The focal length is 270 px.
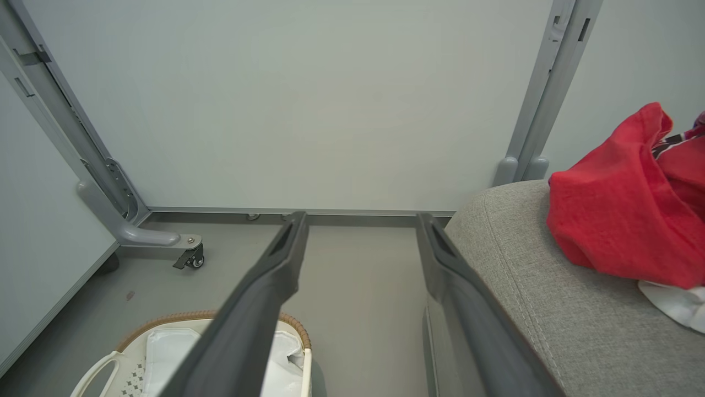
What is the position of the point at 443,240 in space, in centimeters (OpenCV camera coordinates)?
(3.1, 1.5, 9.2)

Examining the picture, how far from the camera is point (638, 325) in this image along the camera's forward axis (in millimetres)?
178

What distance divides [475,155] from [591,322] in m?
0.46

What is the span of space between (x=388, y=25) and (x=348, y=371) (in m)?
0.61

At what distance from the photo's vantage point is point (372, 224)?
0.78 m

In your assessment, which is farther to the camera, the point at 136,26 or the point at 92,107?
the point at 92,107

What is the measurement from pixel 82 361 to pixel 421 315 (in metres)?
0.69

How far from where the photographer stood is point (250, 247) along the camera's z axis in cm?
73.3

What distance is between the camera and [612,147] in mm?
231

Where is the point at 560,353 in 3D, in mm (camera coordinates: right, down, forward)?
(149, 112, 186)

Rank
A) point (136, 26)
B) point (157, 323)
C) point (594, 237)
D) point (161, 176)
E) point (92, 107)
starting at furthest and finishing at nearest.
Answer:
point (161, 176), point (92, 107), point (136, 26), point (157, 323), point (594, 237)

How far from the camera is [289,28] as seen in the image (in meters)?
0.47

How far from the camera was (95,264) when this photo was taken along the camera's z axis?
0.60m

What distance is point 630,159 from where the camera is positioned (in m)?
0.20

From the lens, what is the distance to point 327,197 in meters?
0.70

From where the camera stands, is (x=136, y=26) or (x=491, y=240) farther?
(x=136, y=26)

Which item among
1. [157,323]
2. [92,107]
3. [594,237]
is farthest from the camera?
[92,107]

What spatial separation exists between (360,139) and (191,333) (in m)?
0.47

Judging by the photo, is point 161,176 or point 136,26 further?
point 161,176

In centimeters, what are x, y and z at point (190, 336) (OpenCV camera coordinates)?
(-26.0, 22.5, 42.5)

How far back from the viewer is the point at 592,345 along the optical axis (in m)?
0.18

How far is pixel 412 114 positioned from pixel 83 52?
67.7cm

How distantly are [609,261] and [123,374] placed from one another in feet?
1.96
